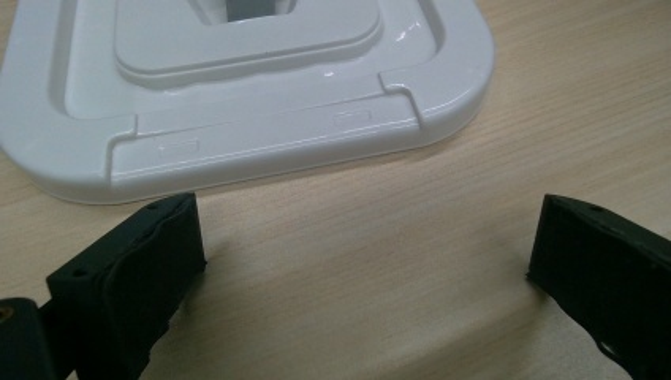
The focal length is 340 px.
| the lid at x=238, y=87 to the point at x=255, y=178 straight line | 3.4cm |
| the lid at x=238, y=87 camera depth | 11.9cm |
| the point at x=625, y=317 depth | 6.2cm |
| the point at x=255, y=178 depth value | 10.9cm |
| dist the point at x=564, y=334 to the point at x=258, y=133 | 10.2cm |
